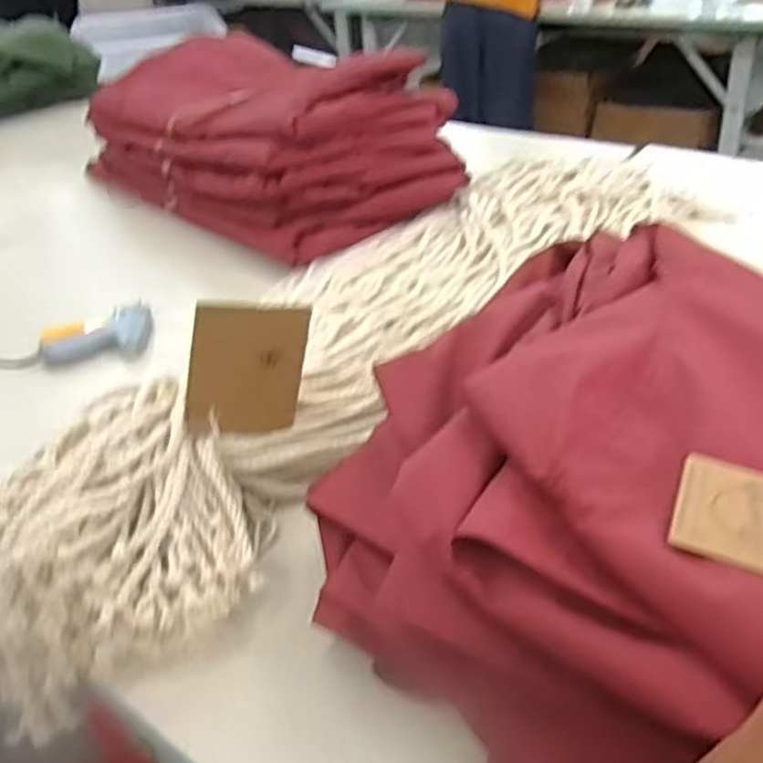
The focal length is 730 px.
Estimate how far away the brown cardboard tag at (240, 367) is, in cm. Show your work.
Edges: (246, 303), (246, 434)
Physical span ≈ 9.9 cm
Span in pixels = 434 - 303 = 131 px
Depth = focal length × physical span / span in pixels = 730 × 9.9 / 131 = 55.2 cm
